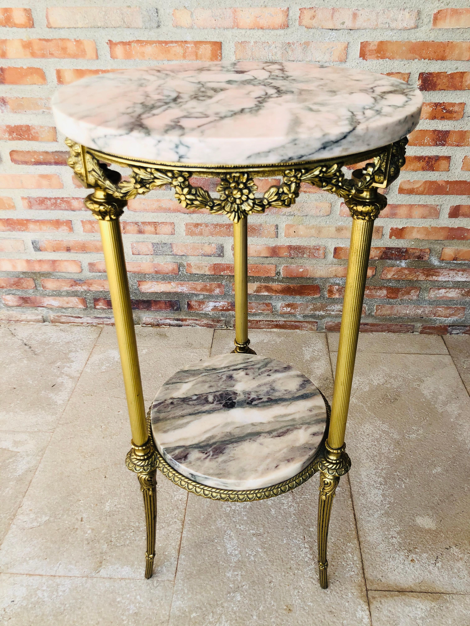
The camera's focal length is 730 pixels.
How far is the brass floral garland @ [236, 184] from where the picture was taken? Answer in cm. That's 87.1 cm.
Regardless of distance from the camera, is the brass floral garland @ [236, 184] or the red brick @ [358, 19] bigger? The brass floral garland, by longest dimension.
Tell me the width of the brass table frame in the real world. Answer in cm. About 32.7 cm, judging by the image.
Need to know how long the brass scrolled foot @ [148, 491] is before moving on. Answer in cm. It's about 21.5 cm long.
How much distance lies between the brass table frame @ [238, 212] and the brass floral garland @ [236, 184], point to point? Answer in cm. Somewhere around 3.5 cm.
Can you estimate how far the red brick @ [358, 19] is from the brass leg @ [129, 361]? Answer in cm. Roughly 83.5 cm in a straight line.
